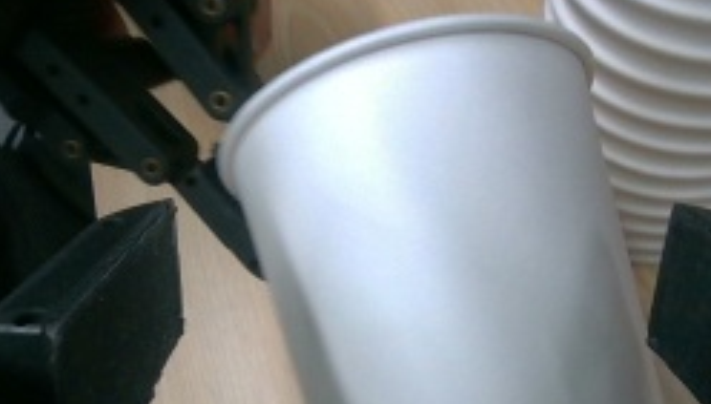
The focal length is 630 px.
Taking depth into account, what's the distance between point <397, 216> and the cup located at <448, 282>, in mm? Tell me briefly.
My estimate is 13 mm.
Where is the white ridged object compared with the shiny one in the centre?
It is behind the shiny one, to its right.
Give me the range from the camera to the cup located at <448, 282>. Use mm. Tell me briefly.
I'd say 99 mm.
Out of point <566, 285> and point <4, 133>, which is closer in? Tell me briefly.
Point <566, 285>, it seems.
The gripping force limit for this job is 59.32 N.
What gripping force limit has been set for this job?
The gripping force limit is 59.32 N.
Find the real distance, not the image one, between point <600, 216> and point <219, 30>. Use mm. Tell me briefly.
roughly 94 mm
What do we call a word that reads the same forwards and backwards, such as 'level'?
It is called a palindrome.
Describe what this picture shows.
A smooth silver metal cup is tilted between dark gripper jaws, with another black mechanical gripper at its left and a white ridged object behind it on a light wood surface.
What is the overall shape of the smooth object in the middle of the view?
A slightly tapered cylinder
